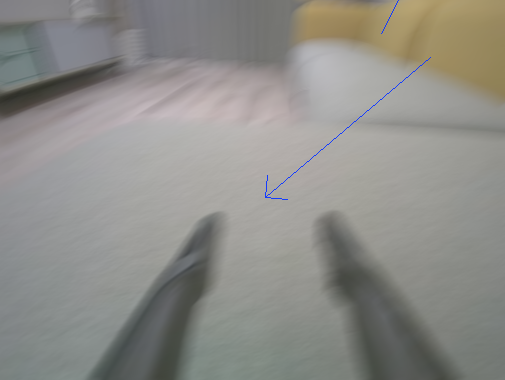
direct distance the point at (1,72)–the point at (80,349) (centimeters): 207.5
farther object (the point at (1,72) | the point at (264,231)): point at (1,72)
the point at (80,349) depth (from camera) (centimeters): 14.1
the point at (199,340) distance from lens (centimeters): 14.2
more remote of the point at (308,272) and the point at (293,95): point at (293,95)
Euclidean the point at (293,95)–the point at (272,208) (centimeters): 205.1
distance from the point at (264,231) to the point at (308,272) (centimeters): 4.8
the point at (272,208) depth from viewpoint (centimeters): 22.4
